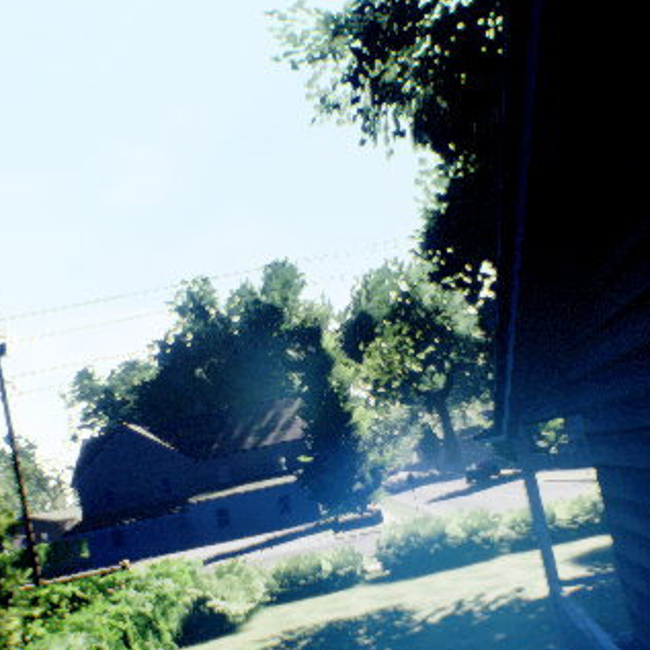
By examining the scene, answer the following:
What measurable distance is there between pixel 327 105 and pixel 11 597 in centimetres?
1515

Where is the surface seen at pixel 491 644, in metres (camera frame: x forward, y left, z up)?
(10.66, -2.90, -5.57)

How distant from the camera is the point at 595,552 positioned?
1652cm

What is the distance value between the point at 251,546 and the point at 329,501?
26.5 ft

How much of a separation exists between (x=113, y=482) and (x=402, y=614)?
153 ft

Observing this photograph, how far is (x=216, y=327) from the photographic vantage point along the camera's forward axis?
74.6 meters

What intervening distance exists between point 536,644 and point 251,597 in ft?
31.1

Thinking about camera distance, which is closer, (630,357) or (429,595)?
(630,357)

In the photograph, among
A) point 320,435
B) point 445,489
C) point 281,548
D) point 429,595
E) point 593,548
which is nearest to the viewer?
point 429,595

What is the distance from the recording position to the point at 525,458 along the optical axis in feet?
32.4

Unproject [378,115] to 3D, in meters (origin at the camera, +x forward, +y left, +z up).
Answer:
(19.68, -1.50, 5.70)

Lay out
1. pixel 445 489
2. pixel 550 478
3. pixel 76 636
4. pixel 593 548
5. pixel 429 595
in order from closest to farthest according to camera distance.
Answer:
1. pixel 76 636
2. pixel 429 595
3. pixel 593 548
4. pixel 550 478
5. pixel 445 489

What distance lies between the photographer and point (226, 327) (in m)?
72.1

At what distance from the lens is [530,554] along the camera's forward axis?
1810 cm

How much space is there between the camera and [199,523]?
164 ft

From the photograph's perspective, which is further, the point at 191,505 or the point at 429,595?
the point at 191,505

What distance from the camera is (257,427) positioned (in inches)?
2310

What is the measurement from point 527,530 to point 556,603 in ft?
34.9

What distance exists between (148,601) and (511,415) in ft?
36.4

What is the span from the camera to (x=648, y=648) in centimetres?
451

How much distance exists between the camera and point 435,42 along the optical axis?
16.8 m

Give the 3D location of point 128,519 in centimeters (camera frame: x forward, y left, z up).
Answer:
(5070, 1576, -1564)

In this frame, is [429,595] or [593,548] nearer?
[429,595]
